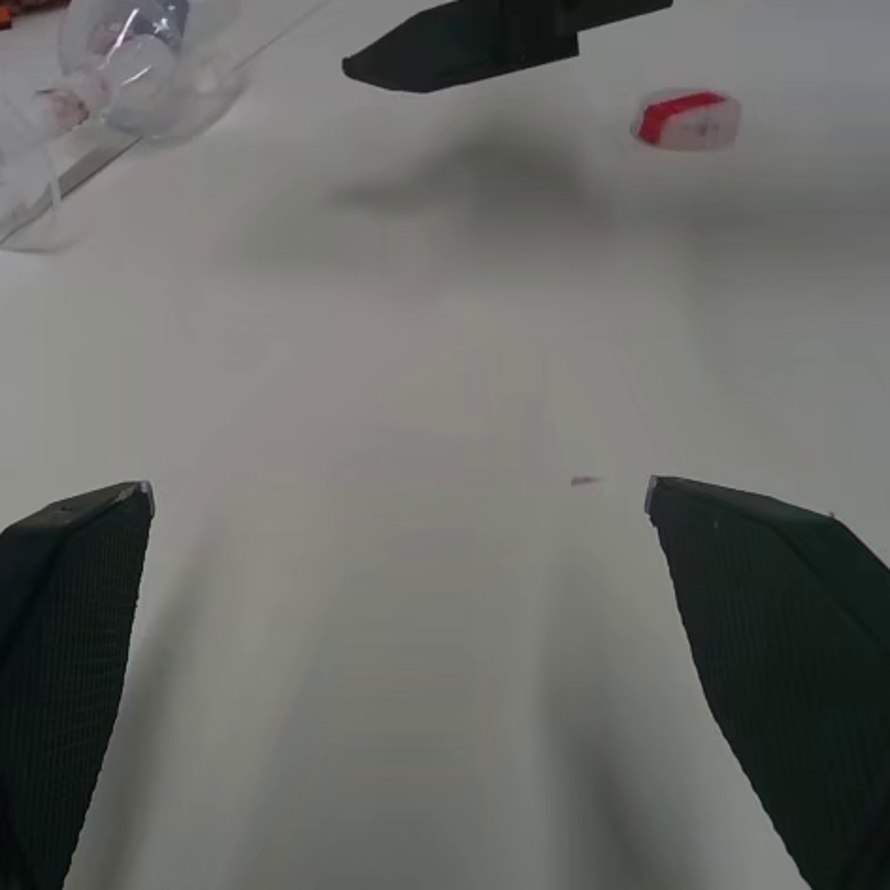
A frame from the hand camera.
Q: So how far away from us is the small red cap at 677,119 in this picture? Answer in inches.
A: 11.8 inches.
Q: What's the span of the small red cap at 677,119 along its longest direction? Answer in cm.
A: 4.2 centimetres.
